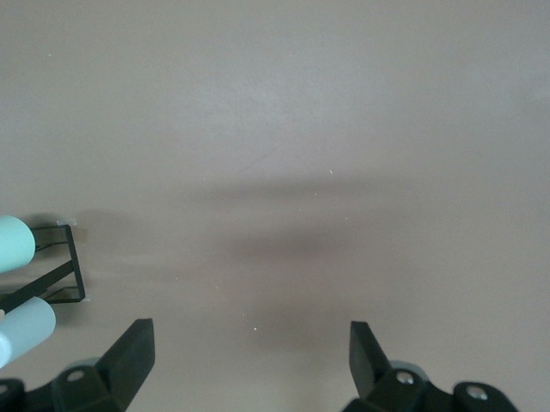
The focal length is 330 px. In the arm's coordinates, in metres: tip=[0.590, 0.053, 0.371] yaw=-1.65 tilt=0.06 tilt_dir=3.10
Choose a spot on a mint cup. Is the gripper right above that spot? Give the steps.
Mint cup: at (14, 242)
Going straight down, the gripper lands at: (267, 203)
Offset right in the image ≈ -0.329 m
Offset up in the image ≈ -0.028 m
Image right, in the arm's axes = (cos(yaw), sin(yaw)) = (cos(-1.65), sin(-1.65)) = (-0.079, -0.997)
Image up, in the arm's axes = (-sin(yaw), cos(yaw)) = (0.997, -0.079)
Move = offset right * image right + offset up * image up = -0.329 * (-0.079, -0.997) + (-0.028) * (0.997, -0.079) = (-0.002, 0.330) m
New position = tip + move = (0.590, 0.053) + (-0.002, 0.330) = (0.588, 0.383) m
Distance to move = sqrt((-0.002)^2 + 0.330^2) = 0.330 m
Lined up (within 0.02 m)? 0.330 >= 0.02, so no
